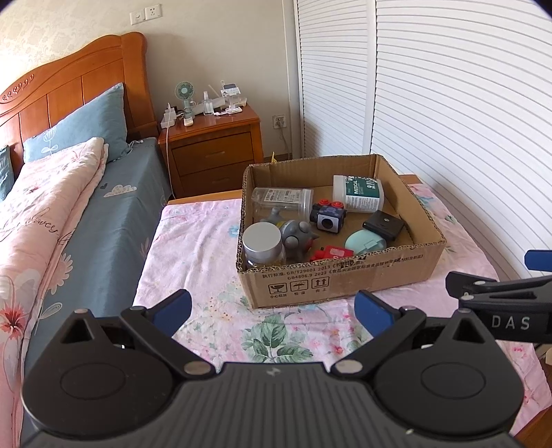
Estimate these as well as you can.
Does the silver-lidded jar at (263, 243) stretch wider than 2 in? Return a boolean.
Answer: false
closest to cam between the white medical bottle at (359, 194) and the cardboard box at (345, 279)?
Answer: the cardboard box
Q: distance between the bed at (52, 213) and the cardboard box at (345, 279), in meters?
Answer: approximately 0.787 m
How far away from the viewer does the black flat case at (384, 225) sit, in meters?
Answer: approximately 0.340 m
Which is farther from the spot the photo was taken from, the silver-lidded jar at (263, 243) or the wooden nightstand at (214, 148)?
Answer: the wooden nightstand
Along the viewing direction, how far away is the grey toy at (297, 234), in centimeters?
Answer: approximately 33.2 cm
